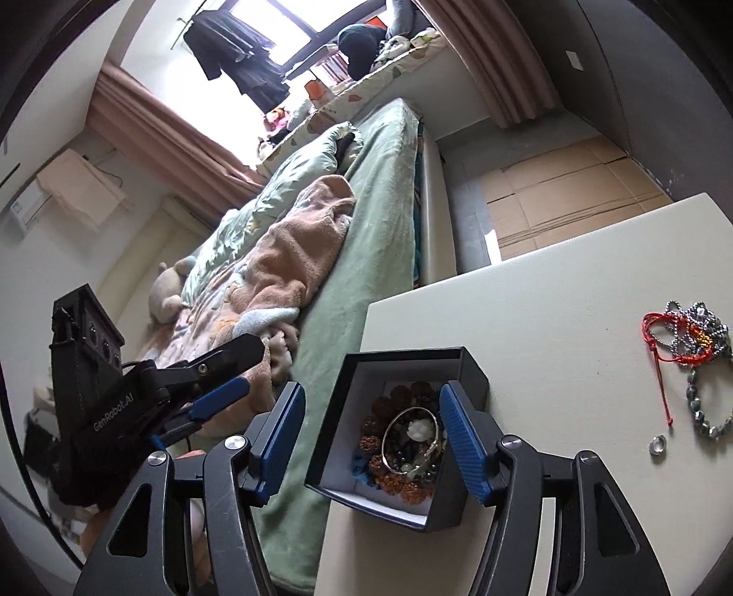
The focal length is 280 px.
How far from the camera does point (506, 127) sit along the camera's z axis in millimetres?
1120

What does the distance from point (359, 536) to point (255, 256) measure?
0.486 metres

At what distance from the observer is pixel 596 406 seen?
13.8 centimetres

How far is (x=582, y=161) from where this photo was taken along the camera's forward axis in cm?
76.0

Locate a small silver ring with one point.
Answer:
(659, 445)

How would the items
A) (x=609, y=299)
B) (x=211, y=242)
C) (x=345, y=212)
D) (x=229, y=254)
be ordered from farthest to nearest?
(x=211, y=242)
(x=229, y=254)
(x=345, y=212)
(x=609, y=299)

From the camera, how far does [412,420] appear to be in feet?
0.638

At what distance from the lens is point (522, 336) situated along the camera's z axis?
20.4 cm

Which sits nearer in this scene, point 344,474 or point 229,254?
point 344,474

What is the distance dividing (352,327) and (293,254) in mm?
203

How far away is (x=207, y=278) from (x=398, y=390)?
1180 millimetres

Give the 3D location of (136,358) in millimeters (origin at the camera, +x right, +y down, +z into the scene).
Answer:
(-1594, 286, 1415)

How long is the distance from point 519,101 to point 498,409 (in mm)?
1544

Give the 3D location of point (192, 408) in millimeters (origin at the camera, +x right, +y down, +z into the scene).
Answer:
(-144, 74, 187)

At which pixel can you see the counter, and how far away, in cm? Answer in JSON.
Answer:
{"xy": [550, 284], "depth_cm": 20.8}

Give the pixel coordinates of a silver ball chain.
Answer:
[701, 321]

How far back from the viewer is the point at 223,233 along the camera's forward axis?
1189 mm

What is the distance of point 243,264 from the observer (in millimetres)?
538

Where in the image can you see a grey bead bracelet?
(701, 413)

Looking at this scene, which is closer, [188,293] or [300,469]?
[300,469]

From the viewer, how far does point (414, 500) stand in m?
0.166

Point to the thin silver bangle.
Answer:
(412, 440)

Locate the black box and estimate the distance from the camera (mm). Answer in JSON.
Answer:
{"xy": [467, 362], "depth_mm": 168}
